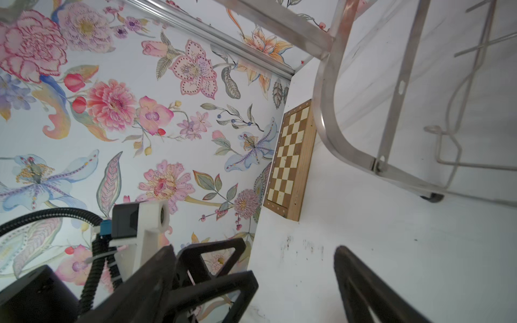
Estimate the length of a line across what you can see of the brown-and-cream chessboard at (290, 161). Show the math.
True size ≈ 23.6 cm
Edge pixels: (280, 215), (302, 103)
Size in pixels = sqrt((302 - 280)^2 + (215 - 103)^2) = 114 px
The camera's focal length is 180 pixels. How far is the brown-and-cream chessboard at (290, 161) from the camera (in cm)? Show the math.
Depth = focal length * true size / size in pixels = 180 * 23.6 / 114 = 37.3 cm
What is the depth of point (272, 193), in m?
0.431
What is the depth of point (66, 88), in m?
0.465
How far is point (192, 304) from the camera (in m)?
0.132
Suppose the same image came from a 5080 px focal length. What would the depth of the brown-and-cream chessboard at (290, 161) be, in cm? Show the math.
Depth = focal length * true size / size in pixels = 5080 * 23.6 / 114 = 1051.6 cm
